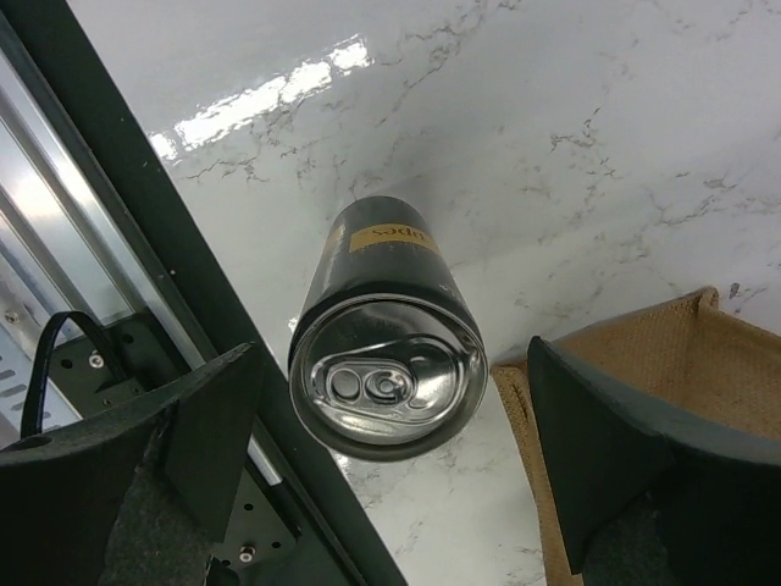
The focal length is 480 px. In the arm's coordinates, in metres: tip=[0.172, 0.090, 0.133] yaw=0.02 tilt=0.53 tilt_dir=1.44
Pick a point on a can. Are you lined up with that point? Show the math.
Can: at (388, 371)
Where the gripper would land: (392, 354)
Gap right in the image: about -0.003 m
Gap up in the image: about 0.005 m, ignoring height (the point only appears below the landing spot because of the viewpoint)
Image right, in the arm's axes = (cos(yaw), sin(yaw)) = (cos(0.02), sin(0.02)) = (1.000, 0.020)
Image up, in the arm's axes = (-sin(yaw), cos(yaw)) = (-0.020, 1.000)
Move = gap right * image right + gap up * image up = -0.003 * (1.000, 0.020) + 0.005 * (-0.020, 1.000) = (-0.003, 0.005) m
Goal = tip + move = (0.172, 0.090) + (-0.003, 0.005) = (0.169, 0.095) m
Length of the move = sqrt((-0.003)^2 + 0.005^2) = 0.006 m
Lined up (within 0.02 m)? 0.006 < 0.02, so yes
